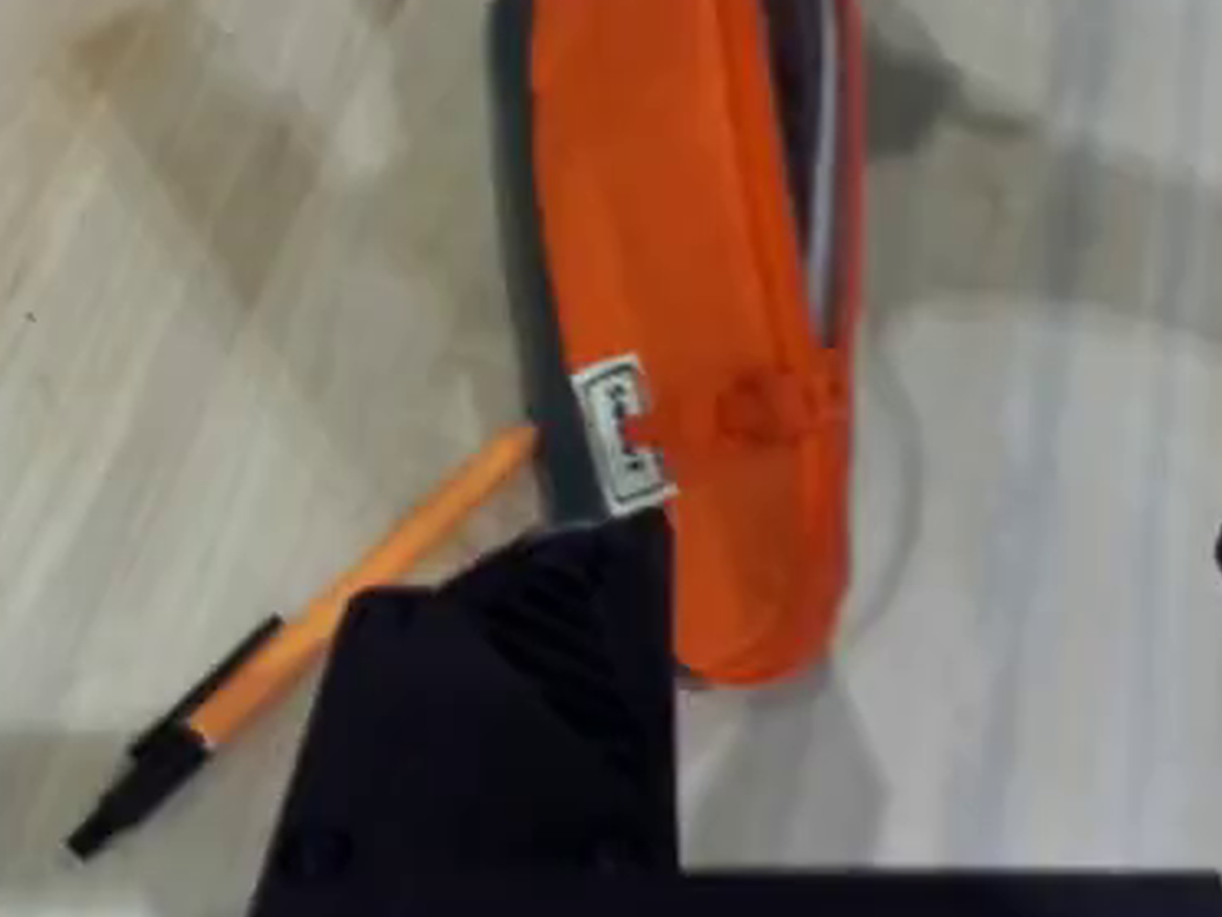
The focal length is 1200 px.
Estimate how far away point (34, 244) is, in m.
0.292
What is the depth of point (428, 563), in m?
0.307
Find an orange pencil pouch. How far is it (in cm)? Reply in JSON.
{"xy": [678, 83], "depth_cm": 26.9}
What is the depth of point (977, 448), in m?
0.388
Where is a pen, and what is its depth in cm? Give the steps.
Position in the image: (277, 652)
Edge pixels: (68, 847), (519, 425)
Span in pixels = √((519 - 68)² + (847 - 425)²) = 618 px
True span ≈ 14.2 cm
Depth = focal length · true span / span in pixels = 1200 · 14.2 / 618 = 27.6 cm
